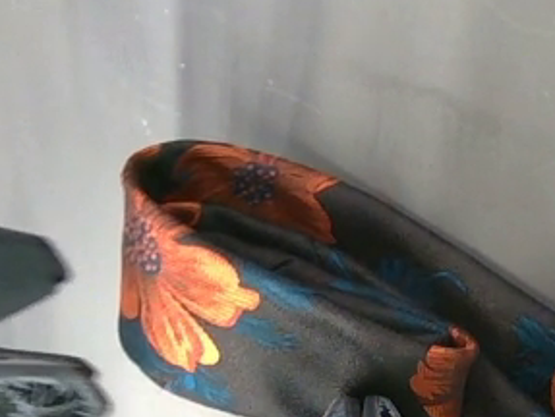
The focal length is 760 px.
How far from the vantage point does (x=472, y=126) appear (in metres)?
0.133

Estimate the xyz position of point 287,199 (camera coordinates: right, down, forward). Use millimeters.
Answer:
(2, -1, 159)

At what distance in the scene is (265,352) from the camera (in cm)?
14.0

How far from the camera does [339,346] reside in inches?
5.24

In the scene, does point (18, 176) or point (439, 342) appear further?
point (18, 176)

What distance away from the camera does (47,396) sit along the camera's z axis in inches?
5.49

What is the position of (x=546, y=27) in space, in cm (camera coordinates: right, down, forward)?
(4.2, -2.8, 11.8)

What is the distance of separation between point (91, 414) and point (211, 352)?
2.5 centimetres

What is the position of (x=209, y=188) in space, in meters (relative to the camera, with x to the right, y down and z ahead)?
(-0.013, -0.004, 0.161)

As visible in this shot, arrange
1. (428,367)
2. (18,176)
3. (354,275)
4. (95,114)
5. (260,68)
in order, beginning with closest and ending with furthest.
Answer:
1. (428,367)
2. (354,275)
3. (260,68)
4. (95,114)
5. (18,176)

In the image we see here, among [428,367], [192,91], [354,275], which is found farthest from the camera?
[192,91]

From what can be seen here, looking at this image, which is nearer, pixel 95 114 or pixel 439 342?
pixel 439 342

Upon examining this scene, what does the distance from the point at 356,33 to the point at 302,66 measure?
17 mm

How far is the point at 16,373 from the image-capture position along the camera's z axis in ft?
0.447

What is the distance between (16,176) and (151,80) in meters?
0.113

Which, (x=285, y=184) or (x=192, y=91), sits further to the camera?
(x=192, y=91)

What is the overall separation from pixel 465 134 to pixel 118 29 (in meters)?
0.118

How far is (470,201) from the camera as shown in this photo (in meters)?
0.136

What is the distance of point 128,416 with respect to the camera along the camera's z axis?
0.907 ft

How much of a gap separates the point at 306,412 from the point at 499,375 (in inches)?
1.46

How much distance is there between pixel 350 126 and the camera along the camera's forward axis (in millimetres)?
157

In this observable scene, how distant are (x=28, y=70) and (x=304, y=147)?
5.45 inches

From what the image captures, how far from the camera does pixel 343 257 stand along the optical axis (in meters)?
0.152
